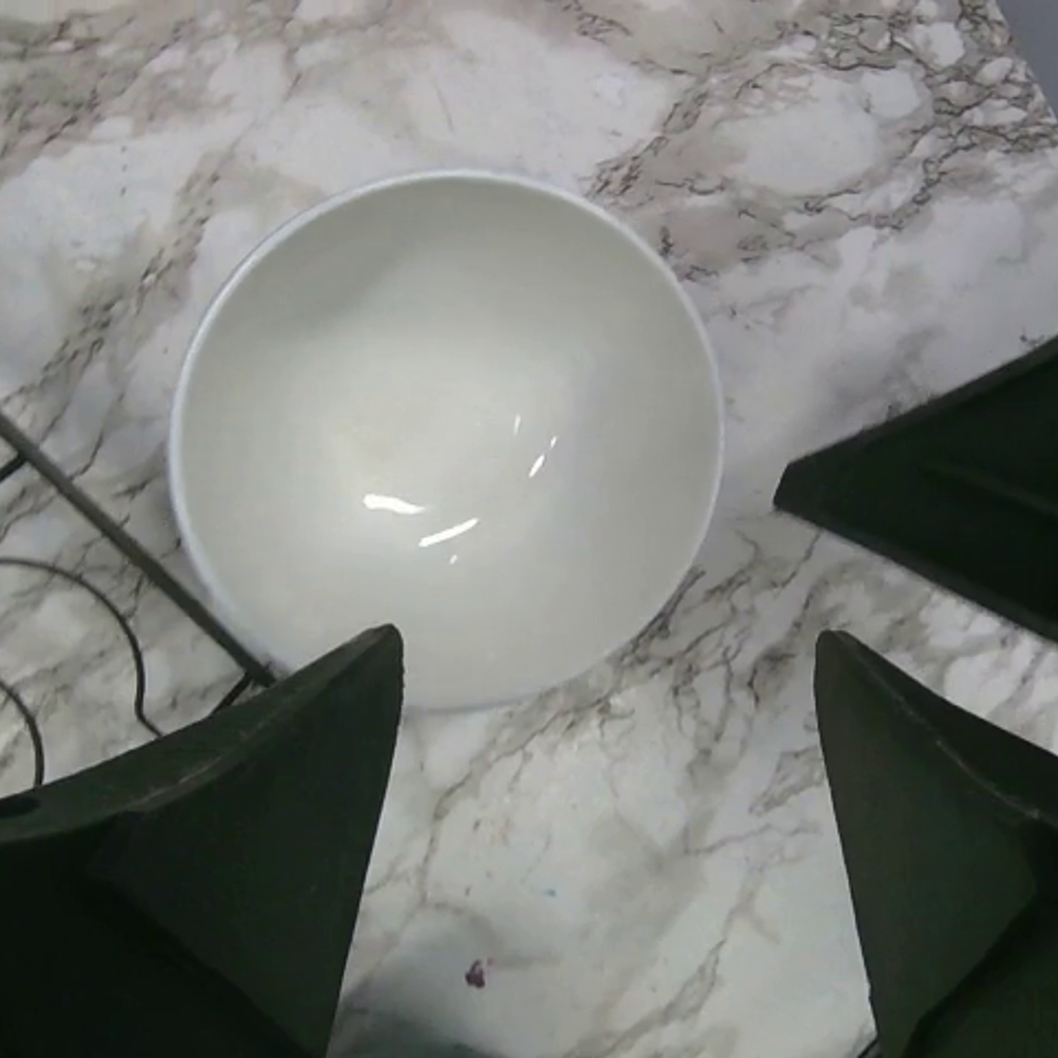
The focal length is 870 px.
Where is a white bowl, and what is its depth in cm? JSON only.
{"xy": [446, 430], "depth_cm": 23.4}
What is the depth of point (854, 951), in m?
0.363
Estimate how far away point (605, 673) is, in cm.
33.1
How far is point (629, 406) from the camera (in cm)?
22.4
